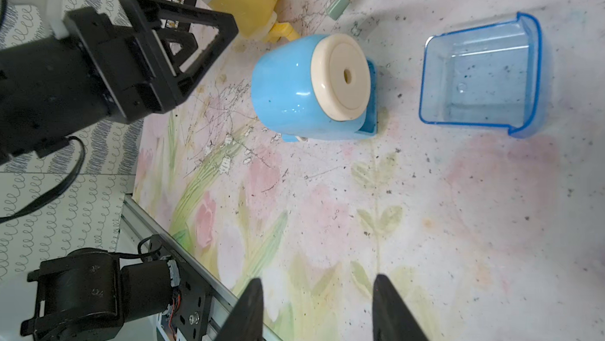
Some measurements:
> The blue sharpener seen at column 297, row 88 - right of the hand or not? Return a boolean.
false
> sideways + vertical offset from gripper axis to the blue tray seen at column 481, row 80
right by 4.0 inches and up by 1.3 inches
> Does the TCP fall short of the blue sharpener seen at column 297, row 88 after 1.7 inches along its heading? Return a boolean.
true
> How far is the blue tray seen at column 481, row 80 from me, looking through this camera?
7.0 inches
